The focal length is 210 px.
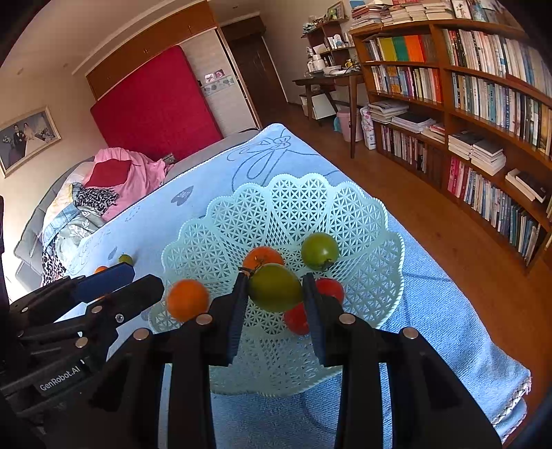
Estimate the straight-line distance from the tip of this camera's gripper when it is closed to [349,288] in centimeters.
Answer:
7.4

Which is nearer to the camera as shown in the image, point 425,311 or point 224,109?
point 425,311

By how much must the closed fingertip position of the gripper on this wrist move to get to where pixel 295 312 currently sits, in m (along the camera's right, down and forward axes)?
(0.016, 0.028, 0.021)

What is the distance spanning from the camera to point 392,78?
1.085 meters

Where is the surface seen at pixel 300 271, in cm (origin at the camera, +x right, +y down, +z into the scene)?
(2.6, 4.4, 20.3)

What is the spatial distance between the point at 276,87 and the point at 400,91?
4.540 metres

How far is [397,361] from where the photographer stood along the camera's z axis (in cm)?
5.7

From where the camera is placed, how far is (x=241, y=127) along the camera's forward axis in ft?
10.510

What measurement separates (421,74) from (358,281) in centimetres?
145.9

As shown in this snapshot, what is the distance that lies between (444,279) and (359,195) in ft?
0.390

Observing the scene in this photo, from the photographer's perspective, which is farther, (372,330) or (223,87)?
(223,87)

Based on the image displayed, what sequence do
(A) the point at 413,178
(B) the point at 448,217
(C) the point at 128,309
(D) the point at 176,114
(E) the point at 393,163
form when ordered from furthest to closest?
(D) the point at 176,114, (E) the point at 393,163, (A) the point at 413,178, (B) the point at 448,217, (C) the point at 128,309

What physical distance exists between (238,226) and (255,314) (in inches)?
4.17

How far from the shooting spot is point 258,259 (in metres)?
0.183

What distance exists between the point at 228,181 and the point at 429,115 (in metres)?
1.588

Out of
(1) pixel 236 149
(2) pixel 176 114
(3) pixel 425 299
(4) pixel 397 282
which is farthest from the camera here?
(2) pixel 176 114

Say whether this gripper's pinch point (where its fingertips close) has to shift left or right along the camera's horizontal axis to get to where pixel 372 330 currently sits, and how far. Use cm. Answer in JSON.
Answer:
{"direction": "right", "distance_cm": 3.8}

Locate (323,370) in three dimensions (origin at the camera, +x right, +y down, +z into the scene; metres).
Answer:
(0.027, 0.078, 0.094)

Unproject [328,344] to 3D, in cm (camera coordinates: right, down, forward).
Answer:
(2.0, 4.4, 6.8)

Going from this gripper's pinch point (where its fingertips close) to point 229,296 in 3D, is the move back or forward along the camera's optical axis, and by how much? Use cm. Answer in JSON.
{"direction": "back", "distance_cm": 3.2}

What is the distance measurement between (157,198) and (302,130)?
2723 millimetres

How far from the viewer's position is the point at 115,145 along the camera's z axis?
8.407ft

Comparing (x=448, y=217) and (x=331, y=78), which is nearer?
(x=448, y=217)

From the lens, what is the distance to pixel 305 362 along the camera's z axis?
114 millimetres

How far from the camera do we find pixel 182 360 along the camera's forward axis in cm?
5.5

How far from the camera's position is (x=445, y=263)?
78.0 centimetres

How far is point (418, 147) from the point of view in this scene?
47.12 inches
